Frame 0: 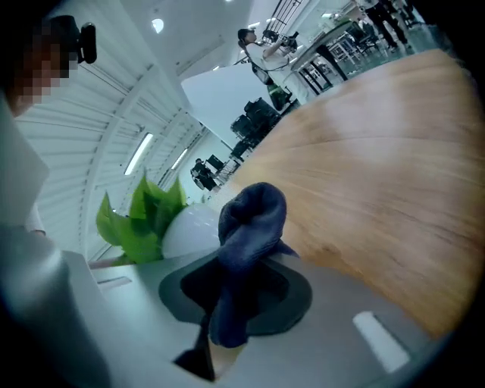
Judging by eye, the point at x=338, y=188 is 5.0in from the camera.
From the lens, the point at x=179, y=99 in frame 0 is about 82.9in away.
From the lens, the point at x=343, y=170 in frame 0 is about 5.3in away.
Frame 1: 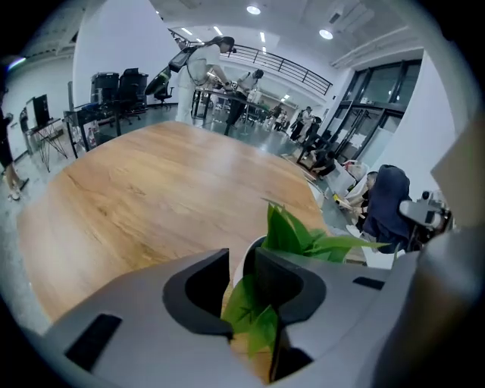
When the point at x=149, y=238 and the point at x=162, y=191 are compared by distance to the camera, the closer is the point at x=149, y=238.
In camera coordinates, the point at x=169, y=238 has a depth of 7.6in.
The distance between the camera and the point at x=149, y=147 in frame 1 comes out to 14.8in.
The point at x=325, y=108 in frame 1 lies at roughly 150.4in from the camera.
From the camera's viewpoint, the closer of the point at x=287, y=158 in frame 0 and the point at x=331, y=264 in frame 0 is the point at x=331, y=264 in frame 0.
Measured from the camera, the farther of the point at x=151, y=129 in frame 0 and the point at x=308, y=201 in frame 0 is the point at x=151, y=129 in frame 0.
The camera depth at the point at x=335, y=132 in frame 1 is 130.9in.
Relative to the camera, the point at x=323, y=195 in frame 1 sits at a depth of 64.7in.
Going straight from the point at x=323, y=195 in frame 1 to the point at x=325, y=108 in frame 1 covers 199.9in.
